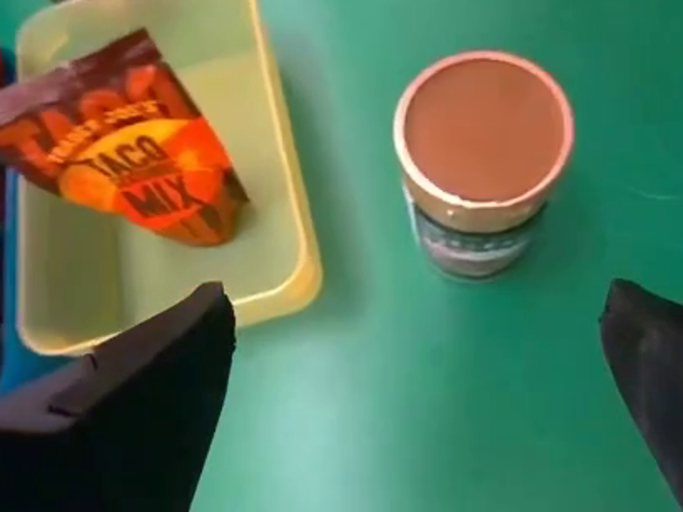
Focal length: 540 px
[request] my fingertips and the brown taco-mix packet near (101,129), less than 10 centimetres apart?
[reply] Nope.
